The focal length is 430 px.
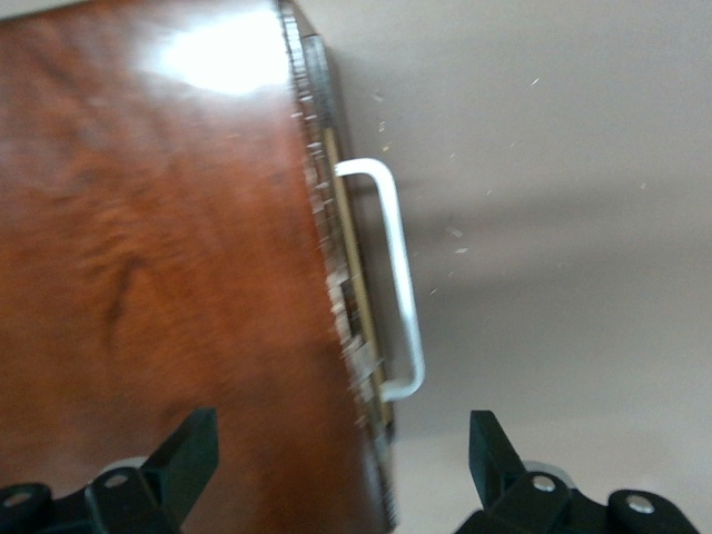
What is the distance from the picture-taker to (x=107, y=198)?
210 mm

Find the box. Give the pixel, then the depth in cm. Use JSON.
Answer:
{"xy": [167, 278], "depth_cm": 22.3}

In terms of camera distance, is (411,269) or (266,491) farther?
(411,269)

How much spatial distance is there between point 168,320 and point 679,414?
53.9 cm

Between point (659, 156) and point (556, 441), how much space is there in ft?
1.057

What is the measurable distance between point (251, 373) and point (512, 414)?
13.93 inches

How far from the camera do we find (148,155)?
203 mm

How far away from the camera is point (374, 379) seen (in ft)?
0.852

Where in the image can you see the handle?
(398,278)

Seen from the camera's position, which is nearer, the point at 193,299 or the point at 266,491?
the point at 193,299

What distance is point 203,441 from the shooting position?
0.455 ft

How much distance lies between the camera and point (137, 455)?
0.262m

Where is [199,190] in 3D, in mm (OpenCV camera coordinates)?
(-77, -39, 208)

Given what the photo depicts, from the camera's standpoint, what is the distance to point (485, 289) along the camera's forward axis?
0.438 meters

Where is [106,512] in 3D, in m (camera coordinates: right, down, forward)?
(-0.057, 0.054, 0.097)

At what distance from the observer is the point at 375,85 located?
380 mm

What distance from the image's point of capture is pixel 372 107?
0.386 m

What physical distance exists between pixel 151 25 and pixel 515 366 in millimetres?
436

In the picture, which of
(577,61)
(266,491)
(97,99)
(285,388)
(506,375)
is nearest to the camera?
(97,99)
